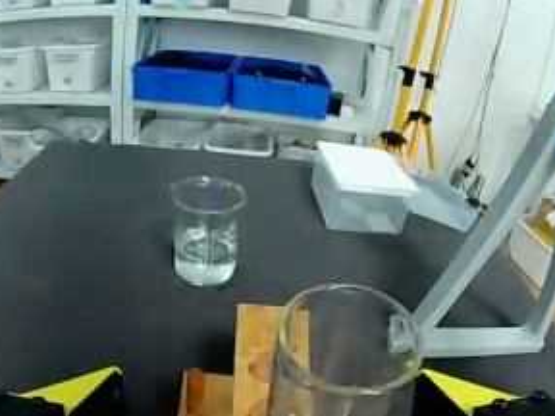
The point at 195,270 sits 358 millimeters from the camera.
A string stretched from the point at 311,224 to the point at 189,216 would measure 200 millimeters.
From where the picture was taken, the point at 195,260 is about 353 millimeters away.
The distance between the lens and the point at 79,278 is 345 millimeters.
Relative to the point at 473,326, the point at 311,224 is further back by 129 millimeters.
From the viewpoint of this photo, the point at 87,172 is 537 millimeters away.
Measured from the camera, the point at 189,216 is 330 millimeters away.
